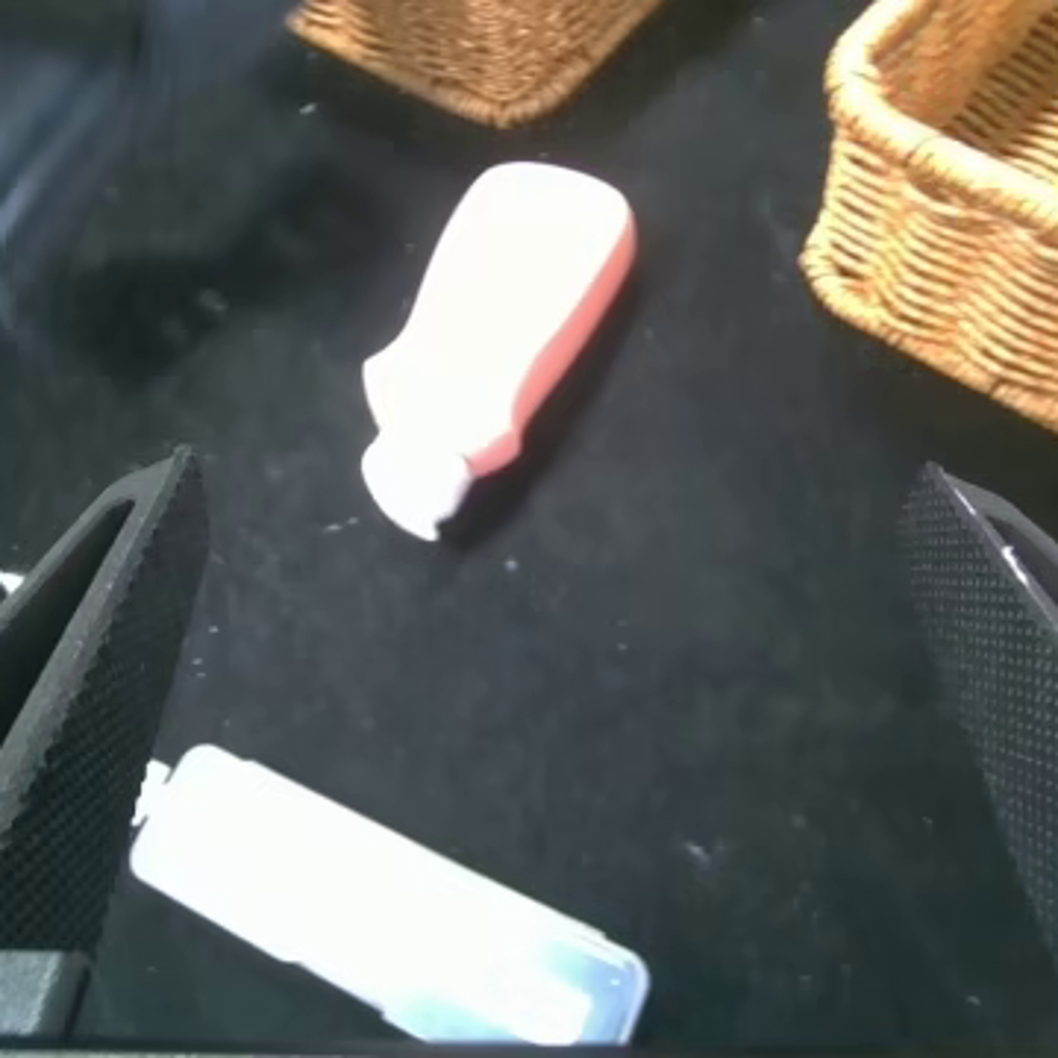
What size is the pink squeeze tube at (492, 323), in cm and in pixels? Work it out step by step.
True size ≈ 11.5 cm
Edge pixels: (380, 508), (583, 174)
Size in pixels = √((583 - 380)² + (508 - 174)²) = 391 px
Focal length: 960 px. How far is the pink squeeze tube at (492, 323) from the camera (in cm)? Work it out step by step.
Depth = focal length × true size / size in pixels = 960 × 11.5 / 391 = 28.2 cm
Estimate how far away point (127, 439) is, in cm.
30.8
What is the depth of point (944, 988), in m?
0.199
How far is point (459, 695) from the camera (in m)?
0.250
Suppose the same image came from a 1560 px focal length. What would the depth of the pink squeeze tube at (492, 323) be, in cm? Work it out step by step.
Depth = focal length × true size / size in pixels = 1560 × 11.5 / 391 = 45.9 cm
